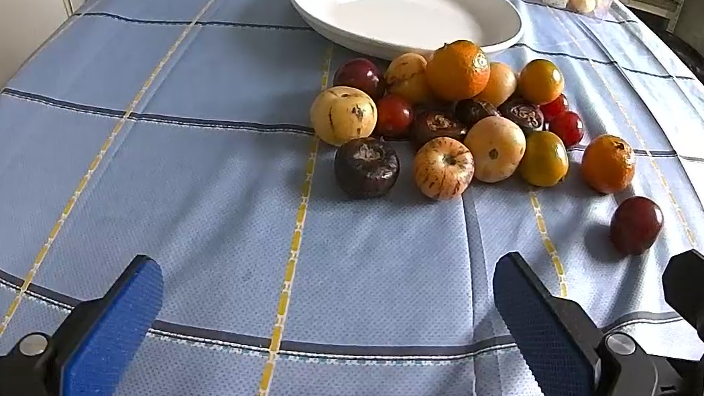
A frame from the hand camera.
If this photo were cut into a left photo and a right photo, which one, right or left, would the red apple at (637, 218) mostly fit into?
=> right
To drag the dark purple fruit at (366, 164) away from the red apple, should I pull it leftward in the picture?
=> yes
